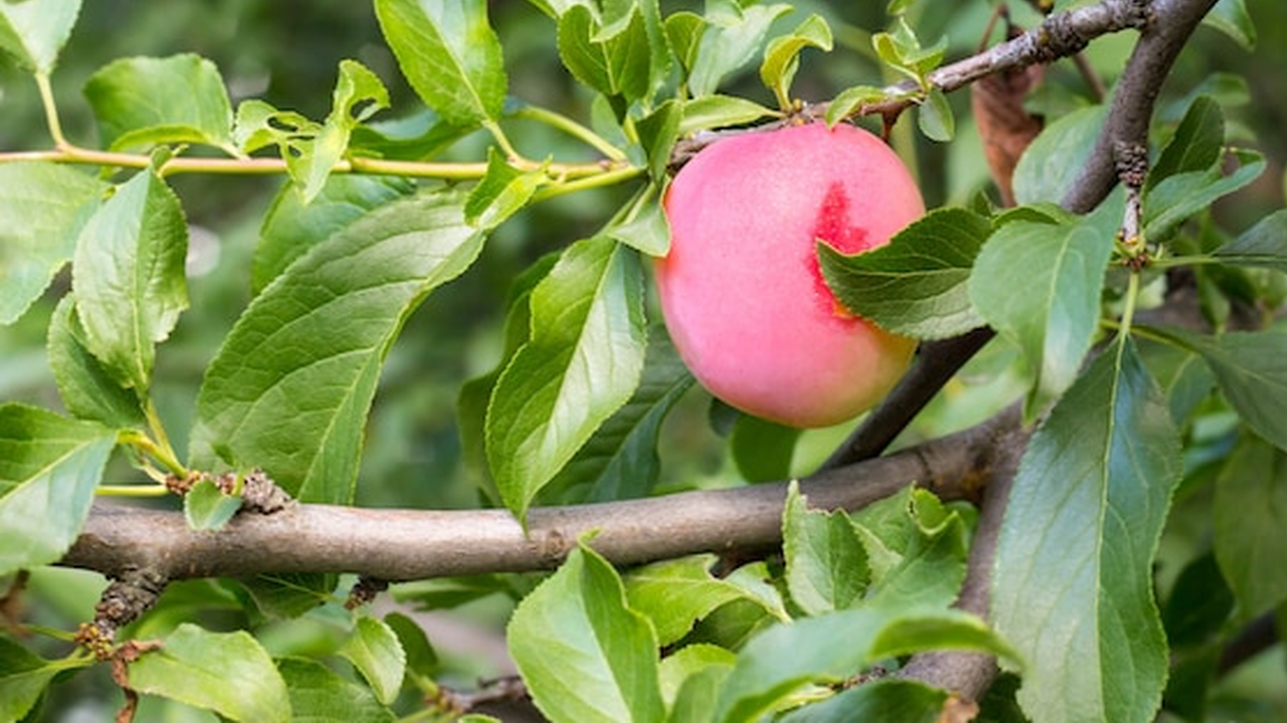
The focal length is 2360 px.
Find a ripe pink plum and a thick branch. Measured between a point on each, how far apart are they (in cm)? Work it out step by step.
Ripe pink plum: pixel (777, 271), depth ≈ 39.3 cm
Thick branch: pixel (497, 527), depth ≈ 38.9 cm
Difference across the image ≈ 6.2 cm
Depth difference = 39.3 - 38.9 = 0.4 cm
Total distance = √(difference across the image² + depth difference²) = √(6.2² + 0.4²) = 6.2 cm
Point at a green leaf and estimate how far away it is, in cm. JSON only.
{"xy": [326, 347], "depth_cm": 39.5}
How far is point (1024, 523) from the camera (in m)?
0.368
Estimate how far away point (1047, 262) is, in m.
0.338
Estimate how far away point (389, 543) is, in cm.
38.2
